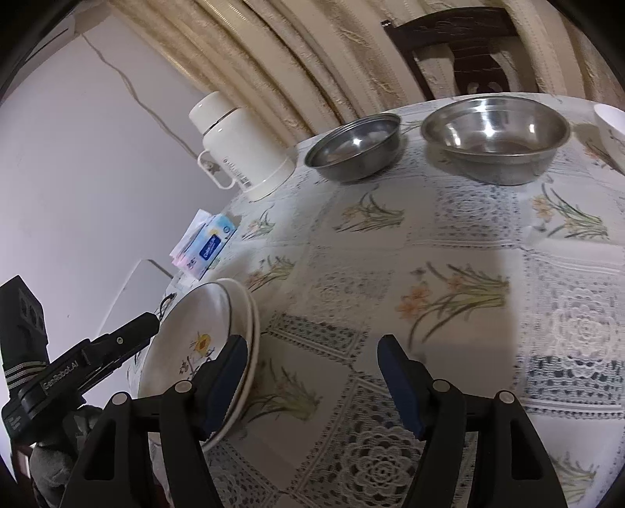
Q1. I need to know if the spot at pixel x=261, y=312 is closer than 60 centimeters to the camera. Return JSON.
A1. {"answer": true}

Q2. How far from the camera would you say the spot at pixel x=418, y=173 is? Report lengths in centimeters. Return JSON.
A2. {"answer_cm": 23.9}

Q3. Depth of the spot at pixel x=370, y=197 from the viewer? Report lengths in centimeters. Return JSON.
A3. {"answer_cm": 26.1}

Q4. Tell me how far into the scene the spot at pixel x=327, y=351 sits, measured from the camera. Report lengths in centimeters. Return JSON.
A4. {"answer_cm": 17.2}

